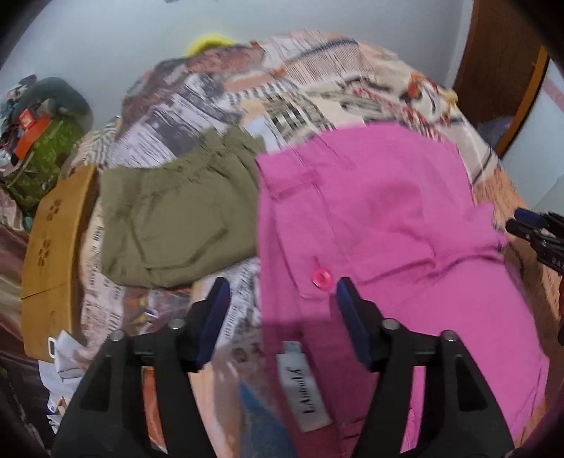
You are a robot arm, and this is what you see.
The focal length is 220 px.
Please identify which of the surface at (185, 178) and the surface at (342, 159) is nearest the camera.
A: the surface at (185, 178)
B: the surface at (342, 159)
B: the surface at (342, 159)
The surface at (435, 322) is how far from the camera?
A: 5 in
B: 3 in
A: 5 in
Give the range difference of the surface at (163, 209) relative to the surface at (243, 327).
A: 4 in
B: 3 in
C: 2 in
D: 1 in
B: 3 in
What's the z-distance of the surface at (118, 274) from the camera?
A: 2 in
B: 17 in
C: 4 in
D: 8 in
D: 8 in
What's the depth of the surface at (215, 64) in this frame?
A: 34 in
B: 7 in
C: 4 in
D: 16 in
D: 16 in
